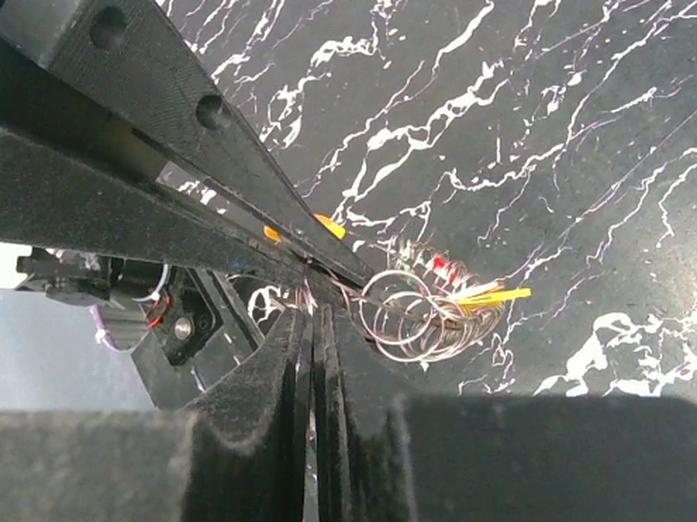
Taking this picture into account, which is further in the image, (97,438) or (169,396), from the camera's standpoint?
(169,396)

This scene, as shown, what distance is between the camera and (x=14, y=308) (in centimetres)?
67.7

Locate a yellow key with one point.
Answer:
[497, 296]

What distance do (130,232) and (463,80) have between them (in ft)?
1.118

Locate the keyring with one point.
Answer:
[409,311]

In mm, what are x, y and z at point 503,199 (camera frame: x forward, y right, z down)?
(381, 105, -43)

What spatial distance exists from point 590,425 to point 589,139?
1.193 ft

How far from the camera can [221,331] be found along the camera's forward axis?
19.38 inches

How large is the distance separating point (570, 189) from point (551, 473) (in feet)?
1.173

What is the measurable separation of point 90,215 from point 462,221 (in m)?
0.311

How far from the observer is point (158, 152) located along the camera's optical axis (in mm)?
128

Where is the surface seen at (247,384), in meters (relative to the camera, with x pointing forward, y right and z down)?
(0.091, -0.017, 0.020)

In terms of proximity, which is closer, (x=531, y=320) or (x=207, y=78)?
(x=207, y=78)

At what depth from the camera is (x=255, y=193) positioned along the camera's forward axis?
0.453 ft

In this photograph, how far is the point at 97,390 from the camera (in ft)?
1.871

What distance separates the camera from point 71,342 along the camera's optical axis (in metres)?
0.607

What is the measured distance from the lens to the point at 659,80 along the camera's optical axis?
1.123ft

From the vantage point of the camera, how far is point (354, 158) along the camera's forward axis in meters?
0.448

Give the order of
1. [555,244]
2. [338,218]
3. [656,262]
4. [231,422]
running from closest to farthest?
[231,422]
[656,262]
[555,244]
[338,218]
